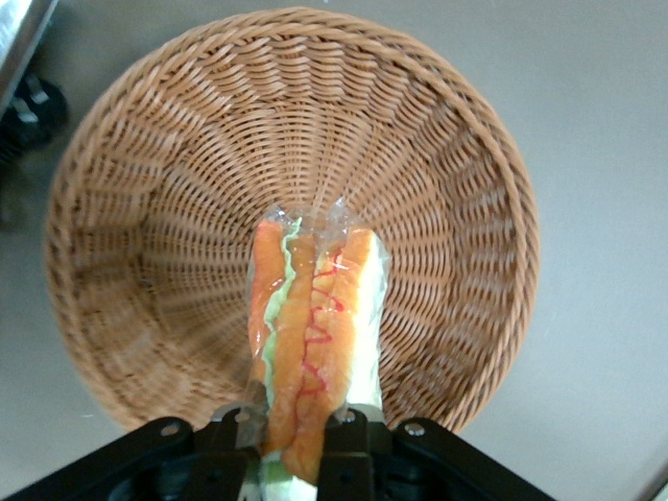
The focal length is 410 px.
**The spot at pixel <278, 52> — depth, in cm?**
I'd say 22.9 cm.

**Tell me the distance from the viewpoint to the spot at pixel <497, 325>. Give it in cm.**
The depth is 25.8 cm.

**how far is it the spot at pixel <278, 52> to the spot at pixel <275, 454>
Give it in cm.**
Around 20.8 cm, point to point.

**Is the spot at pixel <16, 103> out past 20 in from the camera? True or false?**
false

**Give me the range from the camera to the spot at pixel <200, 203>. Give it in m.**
I'd say 0.267 m.

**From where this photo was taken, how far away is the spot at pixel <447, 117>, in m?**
0.239 m.

